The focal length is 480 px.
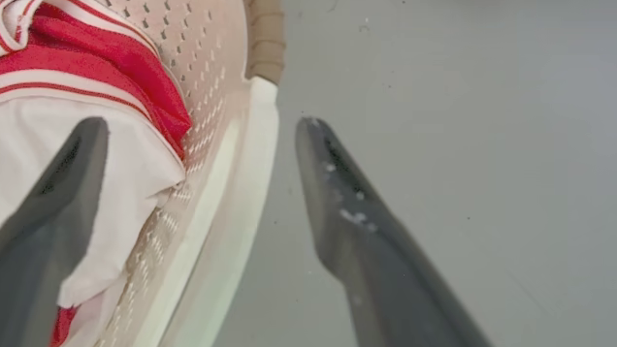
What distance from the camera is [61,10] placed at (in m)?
0.233

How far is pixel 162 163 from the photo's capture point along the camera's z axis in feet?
0.775

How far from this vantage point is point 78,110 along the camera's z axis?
8.82 inches

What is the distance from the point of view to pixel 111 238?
0.240 meters

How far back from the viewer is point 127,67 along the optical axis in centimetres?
23.7

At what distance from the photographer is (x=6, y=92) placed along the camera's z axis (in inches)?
8.51

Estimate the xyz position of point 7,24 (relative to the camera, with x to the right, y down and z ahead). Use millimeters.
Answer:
(-154, -76, 215)

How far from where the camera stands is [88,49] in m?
0.232

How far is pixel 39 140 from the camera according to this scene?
221 millimetres

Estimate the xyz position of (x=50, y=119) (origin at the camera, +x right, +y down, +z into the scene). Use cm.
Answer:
(-13.0, -2.6, 22.3)

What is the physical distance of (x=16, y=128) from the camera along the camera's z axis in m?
0.218
